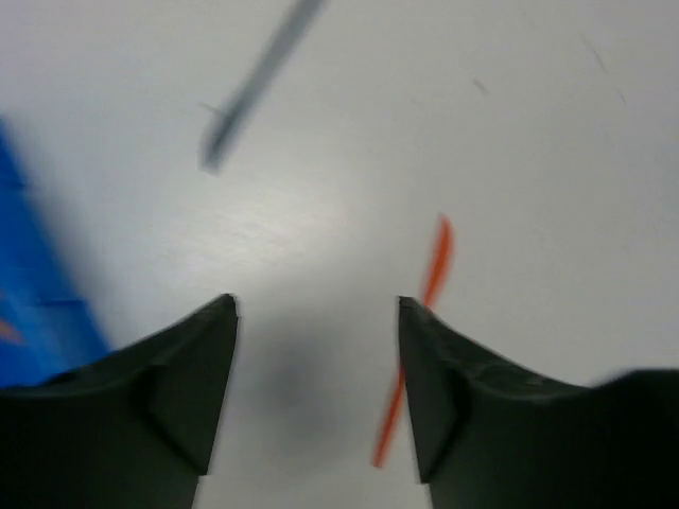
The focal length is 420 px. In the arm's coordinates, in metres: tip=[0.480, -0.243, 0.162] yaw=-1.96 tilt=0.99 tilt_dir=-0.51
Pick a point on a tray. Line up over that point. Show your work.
Tray: at (32, 286)
Where the gripper would land: (287, 301)
Gap right in the picture ≈ -0.141 m
Gap up in the picture ≈ 0.008 m
Picture right, in the arm's axes = (cos(yaw), sin(yaw)) = (cos(-1.96), sin(-1.96)) = (-0.379, -0.925)
Picture up, in the arm's axes = (-sin(yaw), cos(yaw)) = (0.925, -0.379)
Move = gap right × picture right + gap up × picture up = -0.141 × (-0.379, -0.925) + 0.008 × (0.925, -0.379) = (0.061, 0.127) m
Target = tip + move = (0.480, -0.243) + (0.061, 0.127) = (0.541, -0.116) m
Distance to move = √(0.061² + 0.127²) = 0.141 m
Already lined up (within 0.02 m)? 0.141 ≥ 0.02, so no
